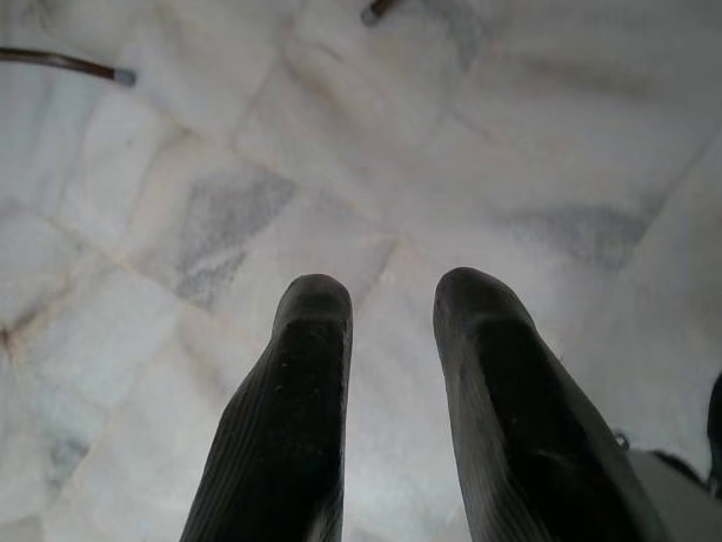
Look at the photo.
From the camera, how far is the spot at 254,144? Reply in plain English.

I'd say 73.7 centimetres.

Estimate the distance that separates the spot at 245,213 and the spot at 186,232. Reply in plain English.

approx 10.6 centimetres

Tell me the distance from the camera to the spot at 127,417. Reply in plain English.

Depth: 76.9 centimetres.

